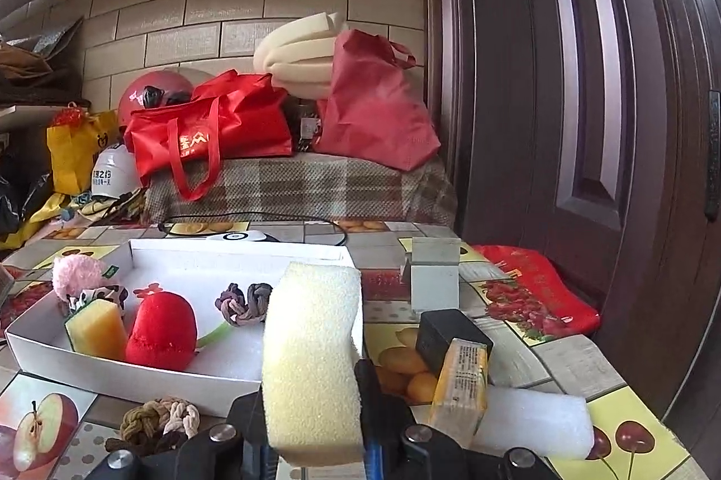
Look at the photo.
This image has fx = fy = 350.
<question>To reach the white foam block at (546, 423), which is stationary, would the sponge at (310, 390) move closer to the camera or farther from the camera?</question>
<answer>farther</answer>
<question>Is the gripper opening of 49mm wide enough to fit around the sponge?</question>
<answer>yes</answer>
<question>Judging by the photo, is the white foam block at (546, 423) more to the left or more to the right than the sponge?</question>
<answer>right</answer>
